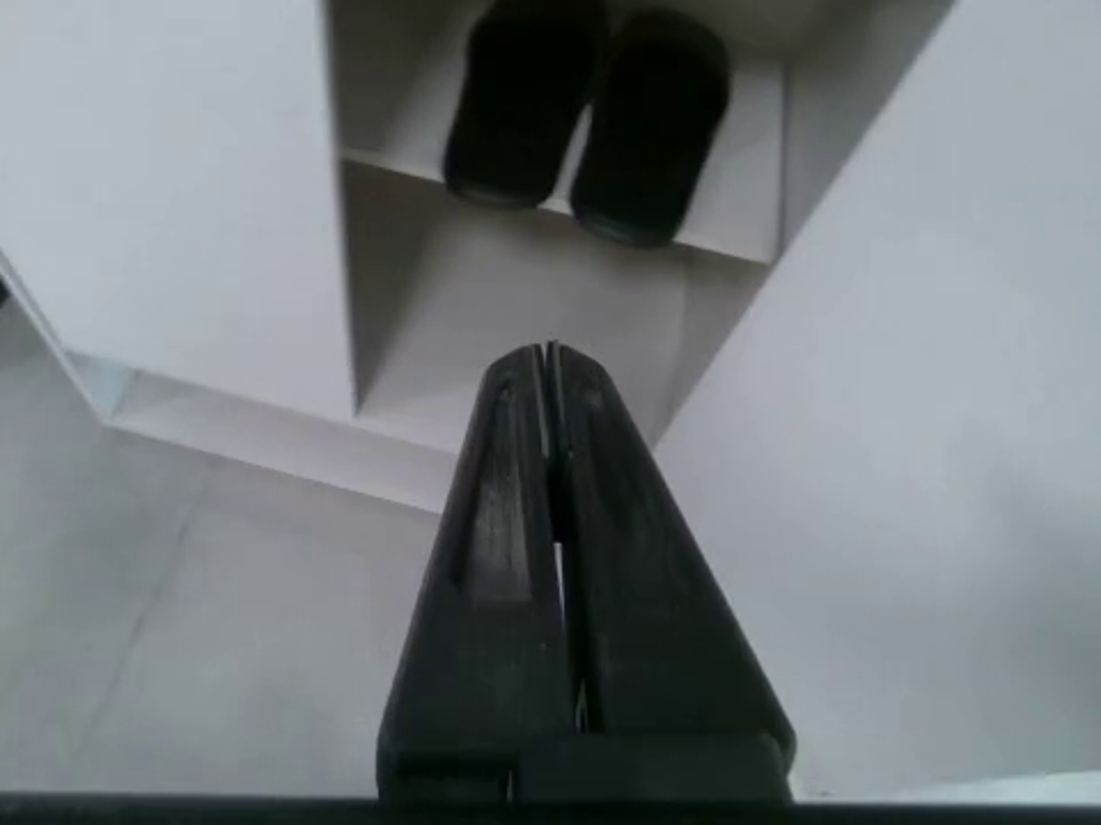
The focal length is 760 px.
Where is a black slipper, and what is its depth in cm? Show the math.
Location: (661, 104)
Edge pixels: (594, 110), (710, 148)
Size in the image = sqrt((710 - 594)^2 + (148 - 110)^2) = 122 px
True size ≈ 8.9 cm
Depth = focal length * true size / size in the image = 760 * 8.9 / 122 = 55.4 cm
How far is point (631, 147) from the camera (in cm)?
53.9
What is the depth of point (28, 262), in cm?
60.8
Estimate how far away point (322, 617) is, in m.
0.82
